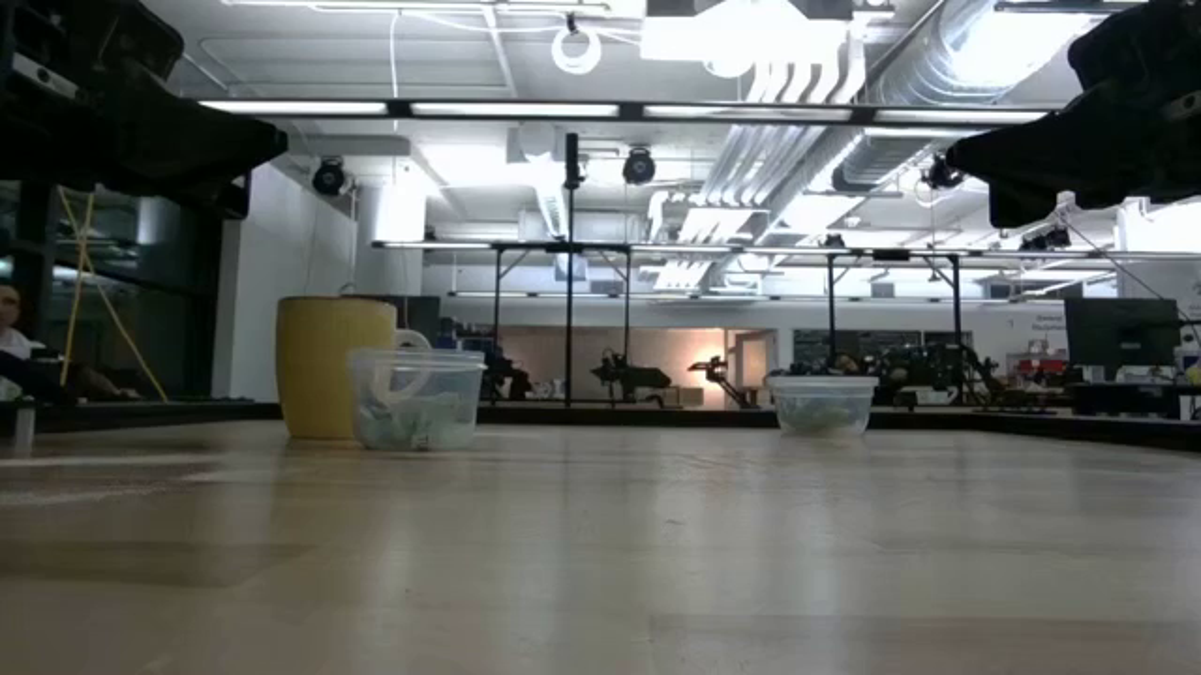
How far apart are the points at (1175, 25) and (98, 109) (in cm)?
58.7
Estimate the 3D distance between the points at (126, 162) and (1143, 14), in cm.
58.2
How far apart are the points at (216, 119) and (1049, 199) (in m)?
0.51
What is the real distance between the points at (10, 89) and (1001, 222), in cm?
59.6
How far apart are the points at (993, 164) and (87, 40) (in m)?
0.54
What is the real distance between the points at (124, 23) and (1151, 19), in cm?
59.5
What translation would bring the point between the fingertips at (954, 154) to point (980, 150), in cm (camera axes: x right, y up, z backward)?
1.0, -0.1, 1.1
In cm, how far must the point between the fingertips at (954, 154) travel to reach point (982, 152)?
1.6
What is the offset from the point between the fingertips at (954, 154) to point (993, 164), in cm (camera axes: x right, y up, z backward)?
1.6, -1.0, 1.3
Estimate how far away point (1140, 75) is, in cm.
36.0
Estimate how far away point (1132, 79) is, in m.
0.37
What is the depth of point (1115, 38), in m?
0.37
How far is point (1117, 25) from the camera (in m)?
0.36
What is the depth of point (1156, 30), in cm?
34.7
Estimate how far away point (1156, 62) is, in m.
0.35
